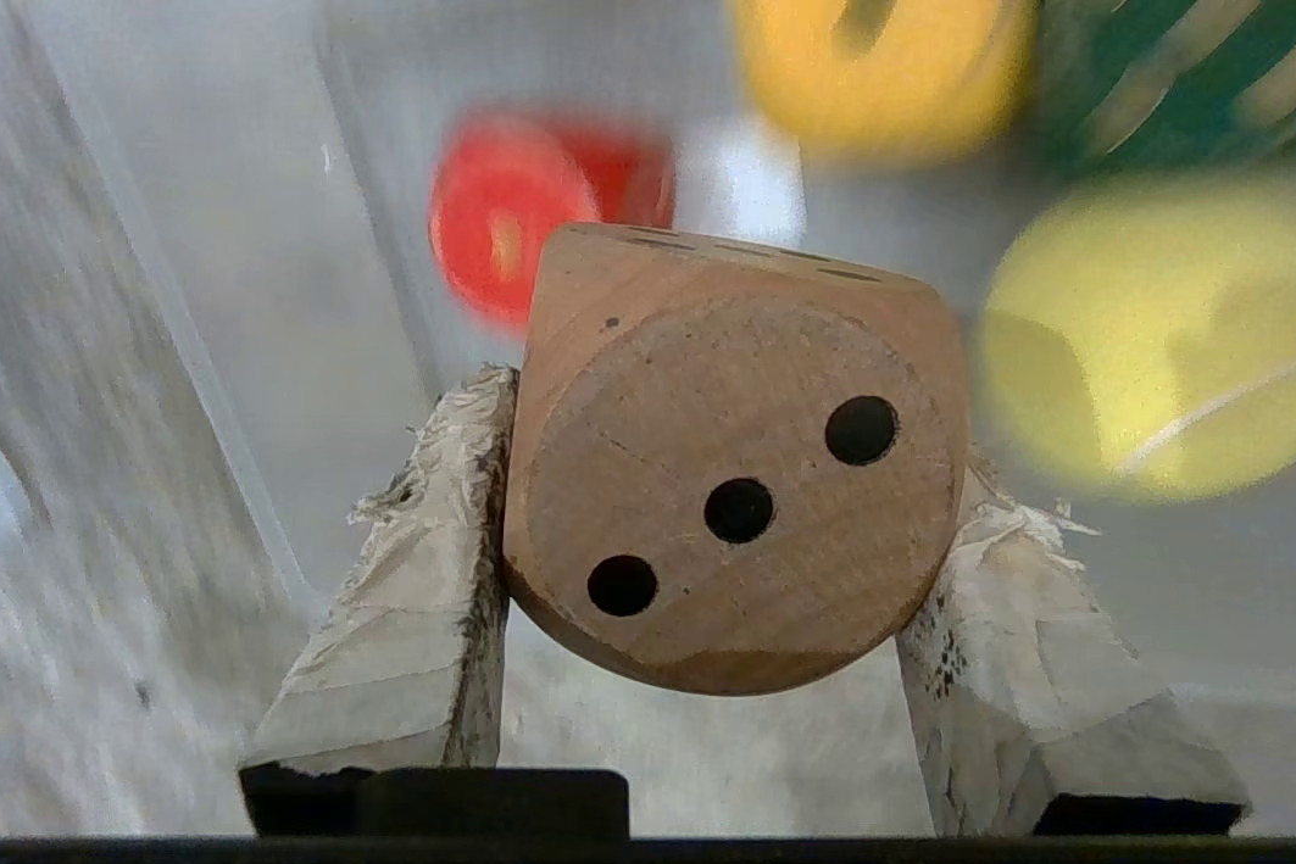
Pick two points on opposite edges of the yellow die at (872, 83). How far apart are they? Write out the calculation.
Physical span ≈ 5.0 cm
Edge pixels: (746, 83), (1024, 83)
Span in pixels = 1024 - 746 = 278 px
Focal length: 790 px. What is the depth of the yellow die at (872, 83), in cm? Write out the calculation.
Distance from the camera = focal length × physical span / span in pixels = 790 × 5.0 / 278 = 14.2 cm
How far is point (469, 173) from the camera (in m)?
0.180
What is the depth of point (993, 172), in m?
0.178
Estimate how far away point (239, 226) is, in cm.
28.3
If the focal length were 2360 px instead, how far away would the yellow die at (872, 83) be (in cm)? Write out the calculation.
Distance from the camera = focal length × physical span / span in pixels = 2360 × 5.0 / 278 = 42.4 cm
